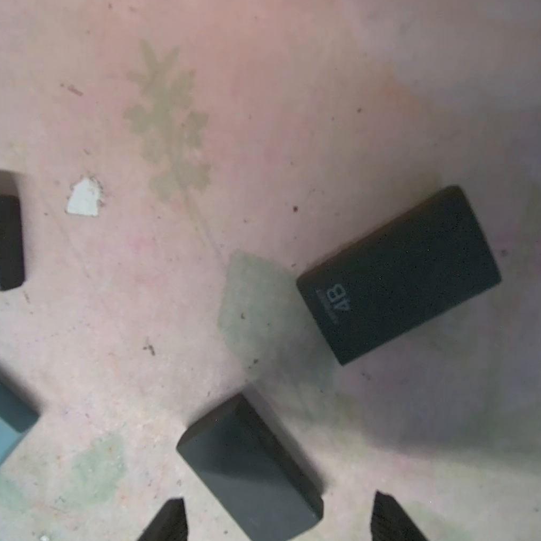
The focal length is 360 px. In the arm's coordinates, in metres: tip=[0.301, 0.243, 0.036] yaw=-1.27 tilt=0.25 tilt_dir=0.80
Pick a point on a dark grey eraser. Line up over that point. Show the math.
Dark grey eraser: pixel (249, 480)
Where the gripper would land: (277, 476)
Offset right in the image: about -0.009 m
Offset up in the image: about -0.002 m
Image right, in the arm's axes = (cos(yaw), sin(yaw)) = (cos(-1.27), sin(-1.27)) = (0.296, -0.955)
Image up, in the arm's axes = (-sin(yaw), cos(yaw)) = (0.955, 0.296)
Move = offset right * image right + offset up * image up = -0.009 * (0.296, -0.955) + (-0.002) * (0.955, 0.296) = (-0.005, 0.008) m
Target = tip + move = (0.301, 0.243) + (-0.005, 0.008) = (0.296, 0.251) m
Distance to move = sqrt((-0.005)^2 + 0.008^2) = 0.009 m
Lined up to begin with (within 0.02 m)? 0.009 < 0.02, so yes
